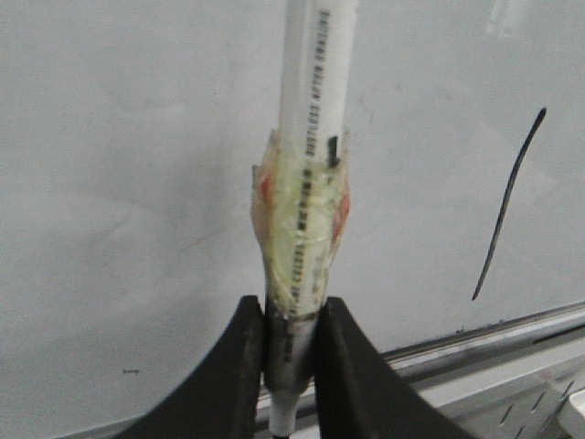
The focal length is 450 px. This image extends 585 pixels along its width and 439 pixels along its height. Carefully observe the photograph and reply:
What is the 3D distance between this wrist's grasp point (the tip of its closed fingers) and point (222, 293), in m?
0.057

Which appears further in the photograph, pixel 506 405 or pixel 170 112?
pixel 506 405

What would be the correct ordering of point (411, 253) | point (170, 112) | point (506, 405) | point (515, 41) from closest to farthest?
point (170, 112)
point (515, 41)
point (411, 253)
point (506, 405)

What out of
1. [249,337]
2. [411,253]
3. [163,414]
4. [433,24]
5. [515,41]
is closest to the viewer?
[163,414]

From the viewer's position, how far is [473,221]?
217 millimetres

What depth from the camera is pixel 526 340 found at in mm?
293

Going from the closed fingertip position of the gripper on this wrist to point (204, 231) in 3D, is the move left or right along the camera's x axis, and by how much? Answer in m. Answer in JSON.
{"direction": "left", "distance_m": 0.029}

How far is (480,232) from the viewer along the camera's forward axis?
223 millimetres

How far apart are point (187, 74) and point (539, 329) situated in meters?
0.276

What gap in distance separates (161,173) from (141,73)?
0.029m

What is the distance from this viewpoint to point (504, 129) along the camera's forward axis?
7.72 inches

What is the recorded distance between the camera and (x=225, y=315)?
0.570 ft

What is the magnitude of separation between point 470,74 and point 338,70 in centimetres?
10.0

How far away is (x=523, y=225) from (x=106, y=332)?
0.204 meters

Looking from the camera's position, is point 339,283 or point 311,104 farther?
point 339,283

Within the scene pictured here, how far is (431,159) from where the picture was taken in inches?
7.27

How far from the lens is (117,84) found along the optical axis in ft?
0.391

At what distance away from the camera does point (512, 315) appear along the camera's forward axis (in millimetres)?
277

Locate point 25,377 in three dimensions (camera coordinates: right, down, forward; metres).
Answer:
(-0.086, 0.057, 0.146)

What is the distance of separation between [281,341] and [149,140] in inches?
2.64

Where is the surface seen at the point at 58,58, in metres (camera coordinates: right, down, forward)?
(-0.057, -0.035, 0.111)

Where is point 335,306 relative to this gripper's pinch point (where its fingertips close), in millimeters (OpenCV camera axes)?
(10, -8, -10)

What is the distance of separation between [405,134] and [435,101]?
0.055 feet

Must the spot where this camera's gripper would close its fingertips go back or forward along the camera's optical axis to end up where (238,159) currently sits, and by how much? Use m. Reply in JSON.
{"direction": "forward", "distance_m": 0.029}

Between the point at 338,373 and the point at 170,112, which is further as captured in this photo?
the point at 170,112

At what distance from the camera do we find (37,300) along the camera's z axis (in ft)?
0.445

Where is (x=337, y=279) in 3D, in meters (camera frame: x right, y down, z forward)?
(0.019, 0.033, 0.193)
